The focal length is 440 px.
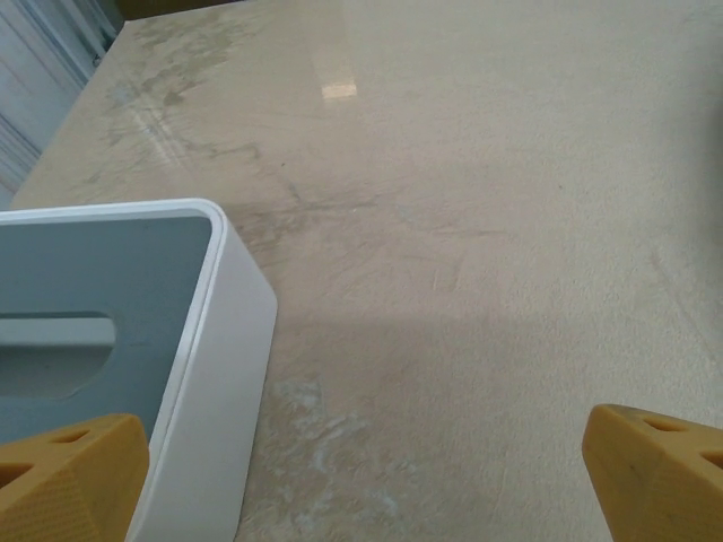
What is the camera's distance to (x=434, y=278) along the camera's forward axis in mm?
200

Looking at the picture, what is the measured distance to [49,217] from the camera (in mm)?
177

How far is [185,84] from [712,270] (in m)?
0.344

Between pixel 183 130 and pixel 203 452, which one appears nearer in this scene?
pixel 203 452

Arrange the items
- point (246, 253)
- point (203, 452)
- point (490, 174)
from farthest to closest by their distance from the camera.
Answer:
point (490, 174)
point (246, 253)
point (203, 452)

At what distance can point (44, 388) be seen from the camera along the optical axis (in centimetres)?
20.3

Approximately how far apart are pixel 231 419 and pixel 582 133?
21.9cm

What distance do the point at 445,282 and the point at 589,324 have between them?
0.196ft

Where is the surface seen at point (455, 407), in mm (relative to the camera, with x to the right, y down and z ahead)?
(38, 53, 167)

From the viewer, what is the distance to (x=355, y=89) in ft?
0.944

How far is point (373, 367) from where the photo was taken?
0.596ft

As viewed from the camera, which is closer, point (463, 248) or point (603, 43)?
point (463, 248)

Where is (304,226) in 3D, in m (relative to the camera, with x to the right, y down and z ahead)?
(-0.027, -0.022, 0.231)

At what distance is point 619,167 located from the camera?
214 mm

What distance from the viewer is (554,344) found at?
0.173m

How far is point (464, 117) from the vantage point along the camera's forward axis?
254 millimetres

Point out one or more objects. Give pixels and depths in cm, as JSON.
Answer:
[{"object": "box", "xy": [216, 340], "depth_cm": 14.6}]

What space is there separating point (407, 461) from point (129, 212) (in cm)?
14.1
